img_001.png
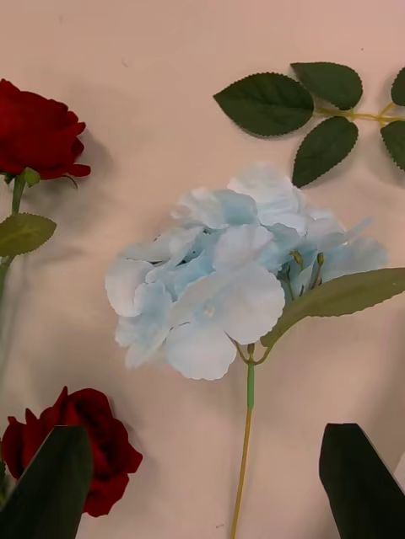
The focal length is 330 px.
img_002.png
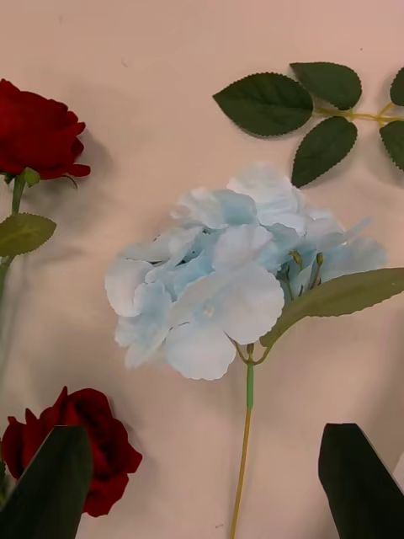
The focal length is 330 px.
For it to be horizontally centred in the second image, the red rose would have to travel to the right.
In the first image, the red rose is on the left.
